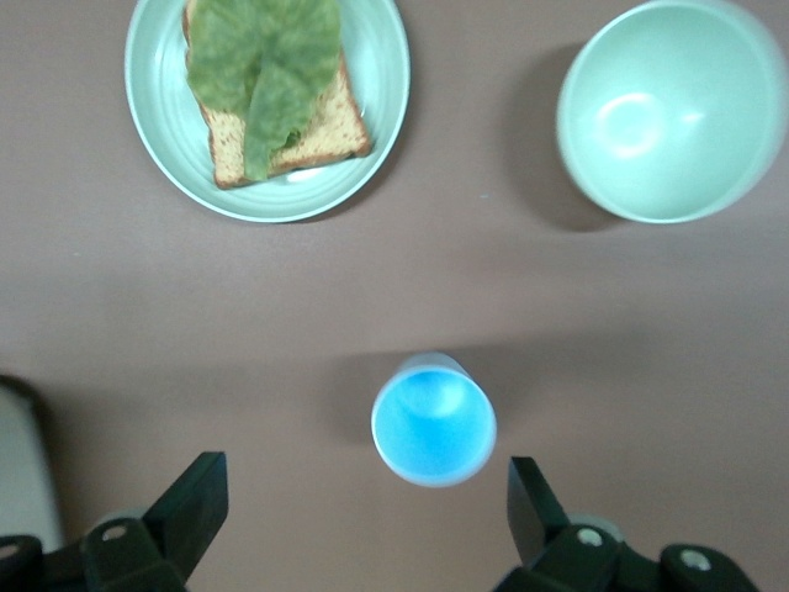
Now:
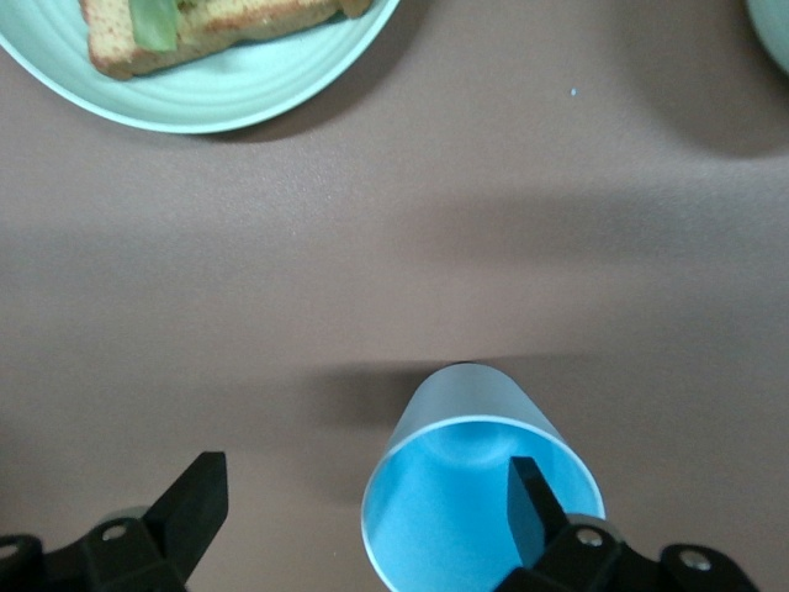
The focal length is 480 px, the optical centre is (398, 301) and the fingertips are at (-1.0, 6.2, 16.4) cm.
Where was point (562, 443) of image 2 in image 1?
[480, 391]
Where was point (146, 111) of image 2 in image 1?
[240, 208]
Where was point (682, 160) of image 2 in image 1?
[544, 232]
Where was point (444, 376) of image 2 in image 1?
[413, 357]
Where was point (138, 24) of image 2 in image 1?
[247, 167]
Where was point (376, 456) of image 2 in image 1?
[373, 411]
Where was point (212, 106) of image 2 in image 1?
[279, 204]
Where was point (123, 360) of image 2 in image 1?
[213, 354]
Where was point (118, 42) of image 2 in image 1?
[231, 173]
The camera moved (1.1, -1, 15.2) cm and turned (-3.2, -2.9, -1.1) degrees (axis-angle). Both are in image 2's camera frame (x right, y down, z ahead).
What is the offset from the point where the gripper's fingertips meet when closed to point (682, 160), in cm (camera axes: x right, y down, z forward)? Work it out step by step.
In image 1: (544, 232)
Lens distortion: small
Corrected for the turn = (544, 232) rotated by (3.2, 2.9, 1.1) degrees = (574, 206)
Disparity in x = 574 - 682 = -108 px
Pixels from centre = 574 - 398 = 176 px
Depth = (focal length · move right - pixels from centre · move ahead) / disparity = (480 · 1.1 - 176 · 15.2) / (-108) = (528 - 2675.2) / (-108) = -2147.2 / (-108) = 19.9 cm
Right of the camera = (x - centre x) · depth / focal length = (682 - 398) · 19.9 / 480 = 11.8 cm
Down from the camera = (y - centre y) · depth / focal length = (160 - 301) · 19.9 / 480 = -5.8 cm
Offset = (right, down, depth) - fingertips = (11.8, -5.8, 19.9) - (-1.0, 6.2, 16.4) = (12.8, -12.0, 3.5) cm
Would the fingertips close on that exact spot? no
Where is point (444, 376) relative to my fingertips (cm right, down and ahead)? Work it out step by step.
In image 1: (413, 357)
Lens distortion: small
Corrected for the turn = (413, 357) rotated by (3.2, 2.9, 1.1) degrees = (436, 331)
Disparity in y = 331 - 376 = -45 px
Pixels from centre = 331 - 301 = 30 px
Depth = (focal length · move down - pixels from centre · move ahead) / disparity = (480 · (-1) - 30 · 15.2) / (-45) = (-480 - 456) / (-45) = -936 / (-45) = 20.8 cm
Right of the camera = (x - centre x) · depth / focal length = (444 - 398) · 20.8 / 480 = 2.0 cm
Down from the camera = (y - centre y) · depth / focal length = (376 - 301) · 20.8 / 480 = 3.2 cm
Offset = (right, down, depth) - fingertips = (2.0, 3.2, 20.8) - (-1.0, 6.2, 16.4) = (3.0, -3.0, 4.4) cm
Would the fingertips close on that exact spot? no
